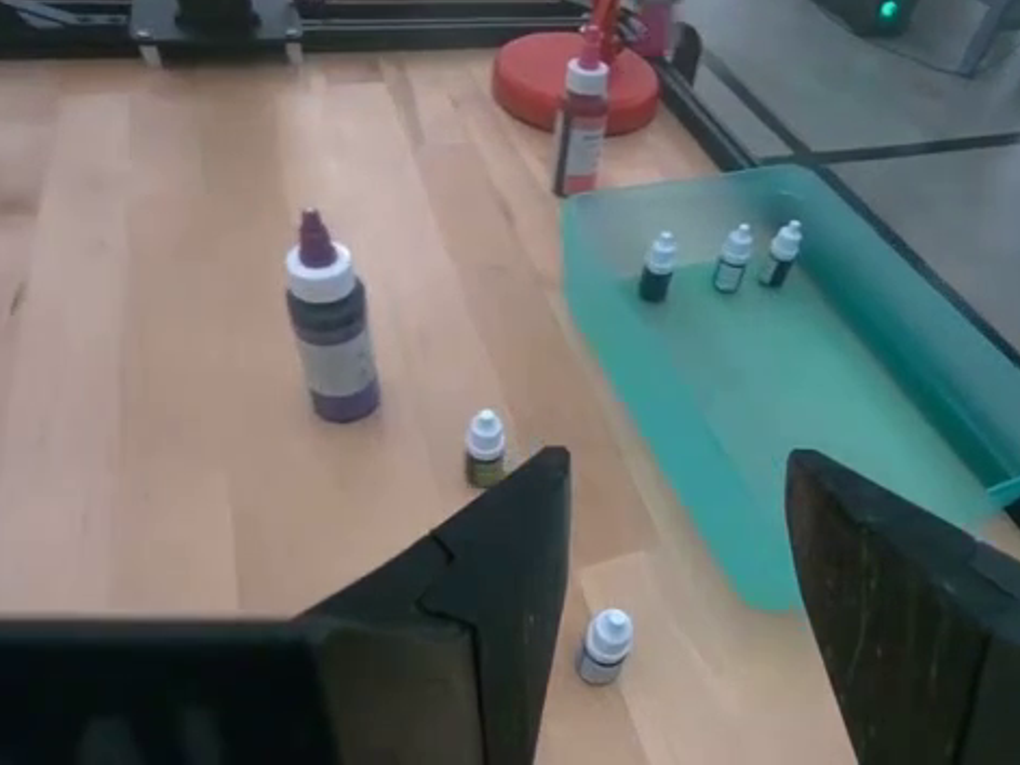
How wide does the hand have to open to take the purple-capped bottle at (325,292) (m)? Reply in plain English.
roughly 0.032 meters
